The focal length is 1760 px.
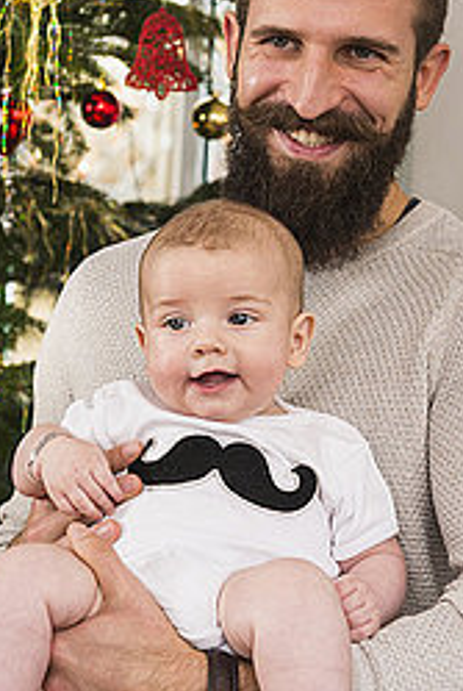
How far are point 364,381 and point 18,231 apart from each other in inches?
45.9

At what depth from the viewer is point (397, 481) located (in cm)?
142

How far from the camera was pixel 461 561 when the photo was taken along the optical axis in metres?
1.33

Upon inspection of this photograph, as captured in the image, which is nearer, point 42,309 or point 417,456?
point 417,456

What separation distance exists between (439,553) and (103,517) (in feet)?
0.91

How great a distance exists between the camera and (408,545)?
1423mm

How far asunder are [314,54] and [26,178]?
1.01 m

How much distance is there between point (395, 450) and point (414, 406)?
39mm

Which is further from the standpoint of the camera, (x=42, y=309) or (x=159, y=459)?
(x=42, y=309)

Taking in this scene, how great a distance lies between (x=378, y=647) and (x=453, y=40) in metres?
2.21

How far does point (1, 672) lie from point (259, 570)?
0.66 ft

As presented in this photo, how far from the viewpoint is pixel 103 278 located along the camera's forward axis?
5.25ft

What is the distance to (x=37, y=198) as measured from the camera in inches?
96.9

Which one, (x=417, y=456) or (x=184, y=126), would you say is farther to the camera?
(x=184, y=126)

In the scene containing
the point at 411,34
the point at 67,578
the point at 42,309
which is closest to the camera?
the point at 67,578

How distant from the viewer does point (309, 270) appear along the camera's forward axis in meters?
1.54

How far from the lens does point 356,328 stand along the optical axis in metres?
1.48

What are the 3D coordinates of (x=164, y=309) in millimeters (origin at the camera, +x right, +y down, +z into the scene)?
(-54, -29, 1433)

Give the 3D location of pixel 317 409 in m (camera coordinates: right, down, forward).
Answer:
(0.07, 0.05, 1.46)

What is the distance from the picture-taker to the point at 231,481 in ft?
4.45

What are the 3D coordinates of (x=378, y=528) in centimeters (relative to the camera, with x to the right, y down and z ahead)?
(11, 14, 136)

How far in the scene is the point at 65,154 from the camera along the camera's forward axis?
100 inches

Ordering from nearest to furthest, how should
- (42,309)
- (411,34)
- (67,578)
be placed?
(67,578) → (411,34) → (42,309)
